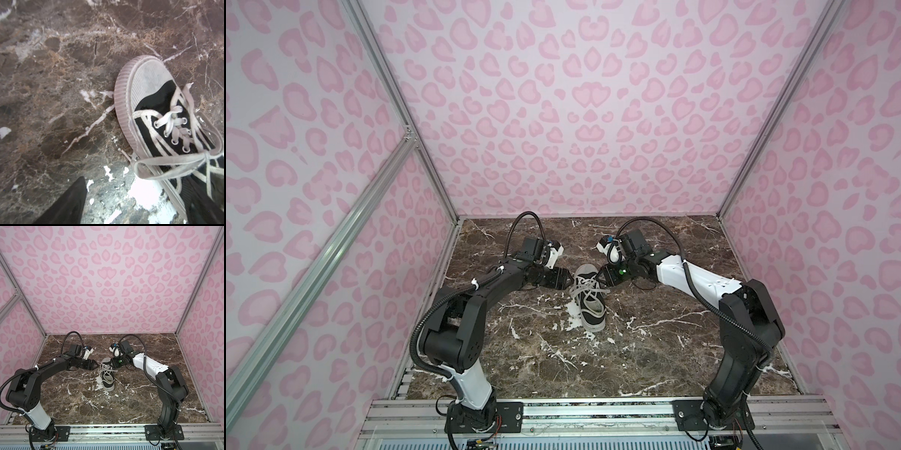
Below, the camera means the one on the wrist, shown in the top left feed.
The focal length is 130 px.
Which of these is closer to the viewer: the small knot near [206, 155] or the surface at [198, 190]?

surface at [198, 190]

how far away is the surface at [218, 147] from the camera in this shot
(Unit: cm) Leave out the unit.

12.5

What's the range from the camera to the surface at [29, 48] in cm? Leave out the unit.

15.7

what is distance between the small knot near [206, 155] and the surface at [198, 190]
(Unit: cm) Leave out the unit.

6.4

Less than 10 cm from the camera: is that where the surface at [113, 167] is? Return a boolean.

false

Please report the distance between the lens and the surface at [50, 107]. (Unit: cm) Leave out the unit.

15.6

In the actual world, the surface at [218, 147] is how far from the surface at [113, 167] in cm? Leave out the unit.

12.9

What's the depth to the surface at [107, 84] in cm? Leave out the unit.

17.5

